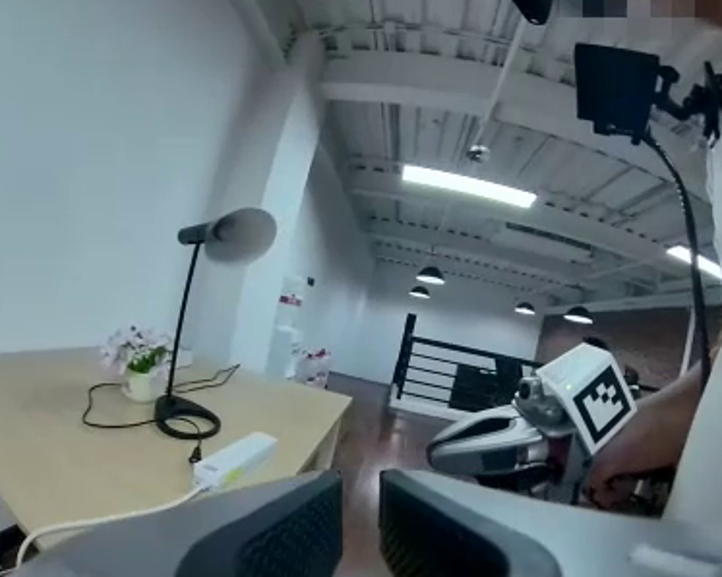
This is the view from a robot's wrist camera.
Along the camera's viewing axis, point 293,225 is 190.8 cm out.
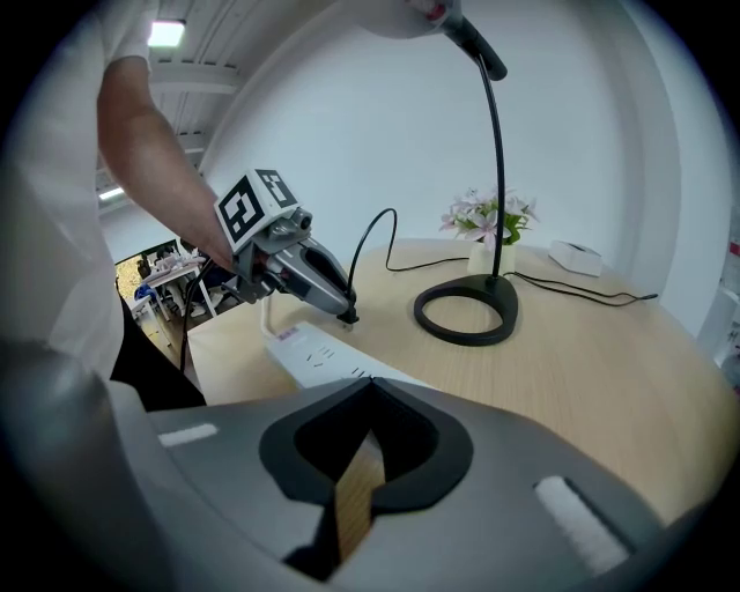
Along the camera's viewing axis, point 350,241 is 115.9 cm out.
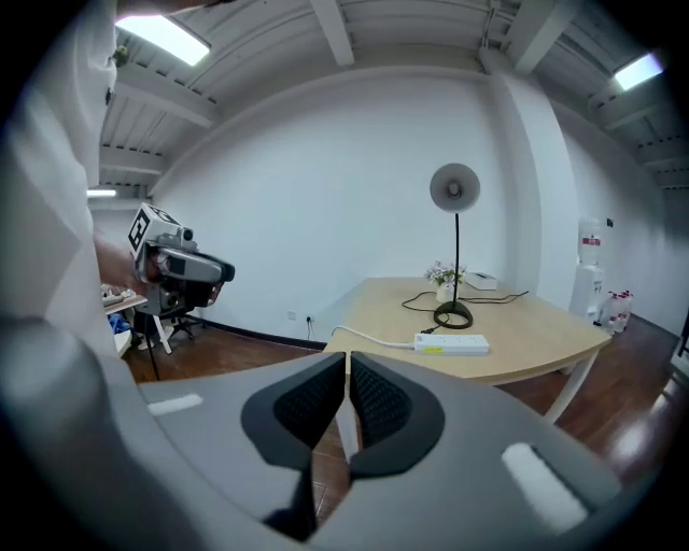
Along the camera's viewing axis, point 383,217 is 114.6 cm out.
